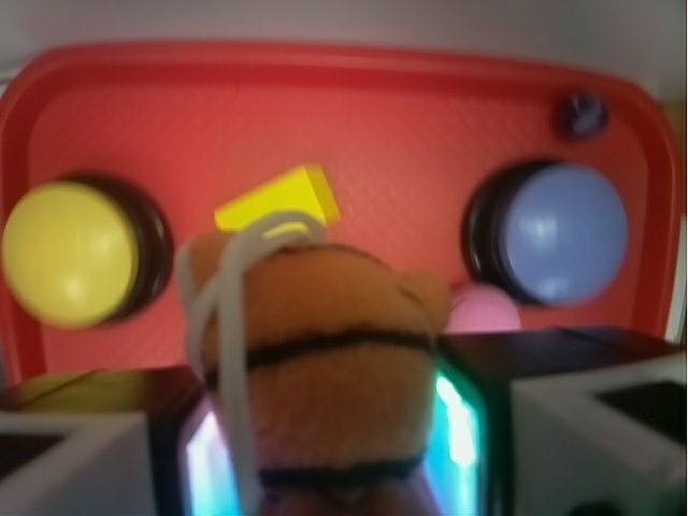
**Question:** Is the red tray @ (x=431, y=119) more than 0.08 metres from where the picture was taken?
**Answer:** yes

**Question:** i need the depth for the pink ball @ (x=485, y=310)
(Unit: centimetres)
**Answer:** 17.5 centimetres

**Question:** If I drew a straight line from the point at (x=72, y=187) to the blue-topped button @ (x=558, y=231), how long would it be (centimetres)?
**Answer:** 23.6 centimetres

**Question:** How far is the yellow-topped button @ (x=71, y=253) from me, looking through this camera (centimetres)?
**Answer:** 16.2 centimetres

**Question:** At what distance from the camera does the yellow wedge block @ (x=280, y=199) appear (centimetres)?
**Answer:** 17.4 centimetres

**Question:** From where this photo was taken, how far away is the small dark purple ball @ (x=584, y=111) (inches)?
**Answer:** 6.8 inches

